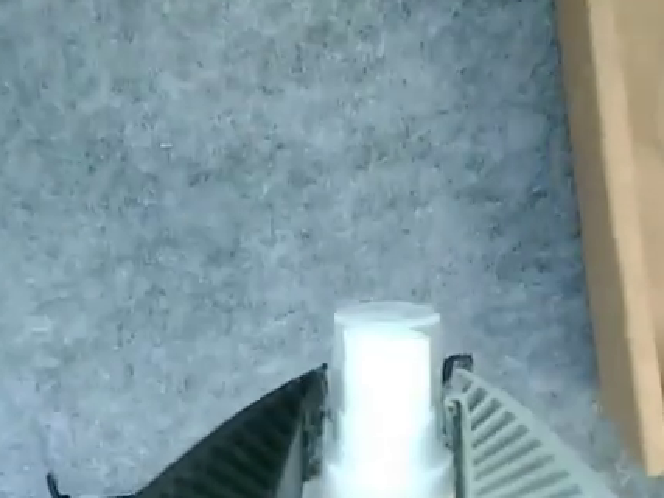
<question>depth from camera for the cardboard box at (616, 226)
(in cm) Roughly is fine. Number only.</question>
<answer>13</answer>
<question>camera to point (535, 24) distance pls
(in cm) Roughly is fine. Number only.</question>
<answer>17</answer>
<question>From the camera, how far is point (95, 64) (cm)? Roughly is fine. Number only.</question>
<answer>18</answer>
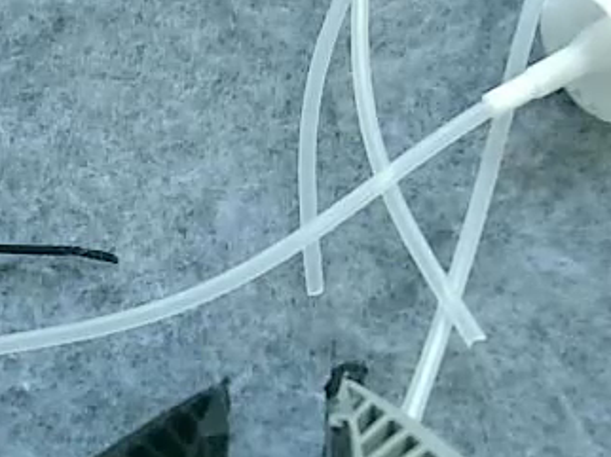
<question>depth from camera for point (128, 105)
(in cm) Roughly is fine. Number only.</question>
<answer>16</answer>
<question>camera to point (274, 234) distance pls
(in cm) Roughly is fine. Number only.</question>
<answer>15</answer>
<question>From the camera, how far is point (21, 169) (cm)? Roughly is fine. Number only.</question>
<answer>16</answer>
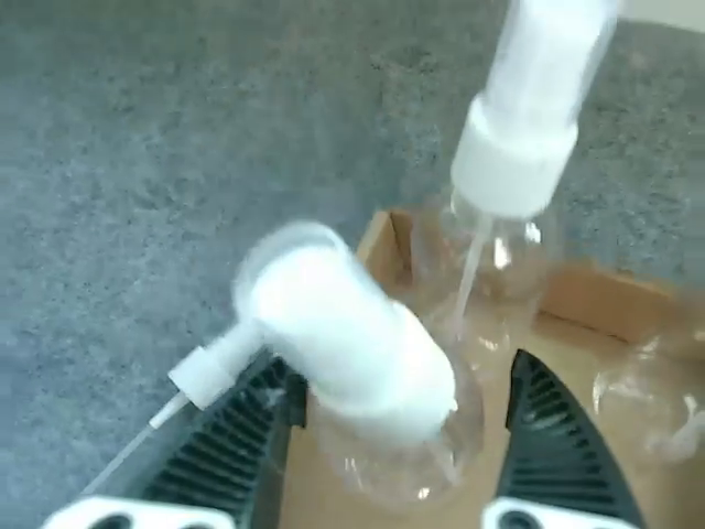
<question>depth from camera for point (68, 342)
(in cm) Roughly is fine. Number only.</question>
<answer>23</answer>
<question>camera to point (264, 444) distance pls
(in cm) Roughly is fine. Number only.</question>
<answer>9</answer>
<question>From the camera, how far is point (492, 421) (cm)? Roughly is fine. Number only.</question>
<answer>19</answer>
